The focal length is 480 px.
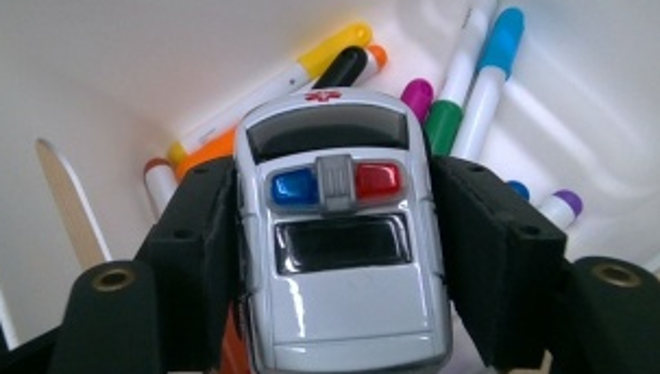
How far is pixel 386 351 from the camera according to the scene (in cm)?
8.0

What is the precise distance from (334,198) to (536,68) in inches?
8.76

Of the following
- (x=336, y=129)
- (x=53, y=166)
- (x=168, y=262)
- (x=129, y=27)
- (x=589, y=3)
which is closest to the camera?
(x=168, y=262)

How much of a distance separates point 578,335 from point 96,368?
6.1 cm

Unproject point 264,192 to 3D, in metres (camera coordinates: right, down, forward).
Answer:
(-0.012, 0.001, 0.088)

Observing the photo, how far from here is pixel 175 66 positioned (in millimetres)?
224

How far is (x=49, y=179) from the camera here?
0.488ft

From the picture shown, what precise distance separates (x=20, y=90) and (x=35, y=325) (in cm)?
9.9

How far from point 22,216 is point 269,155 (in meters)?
0.077

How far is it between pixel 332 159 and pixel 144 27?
0.152m

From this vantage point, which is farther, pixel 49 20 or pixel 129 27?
pixel 129 27

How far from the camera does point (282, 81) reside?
26.6 cm

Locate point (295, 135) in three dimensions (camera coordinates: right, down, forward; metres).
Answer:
(-0.007, -0.010, 0.095)

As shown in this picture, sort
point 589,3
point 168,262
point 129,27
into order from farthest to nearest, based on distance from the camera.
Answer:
1. point 589,3
2. point 129,27
3. point 168,262

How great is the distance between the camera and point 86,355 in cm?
5.3

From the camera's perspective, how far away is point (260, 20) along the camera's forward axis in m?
0.235

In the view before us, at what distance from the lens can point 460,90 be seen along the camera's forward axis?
25.2 centimetres

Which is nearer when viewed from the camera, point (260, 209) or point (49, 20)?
point (260, 209)

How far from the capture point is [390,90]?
0.273 metres

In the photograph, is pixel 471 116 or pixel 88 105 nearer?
pixel 88 105

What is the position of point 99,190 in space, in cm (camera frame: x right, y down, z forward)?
(-9.4, 0.1, 18.6)

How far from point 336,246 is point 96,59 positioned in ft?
0.527

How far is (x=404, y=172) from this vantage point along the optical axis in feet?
0.293
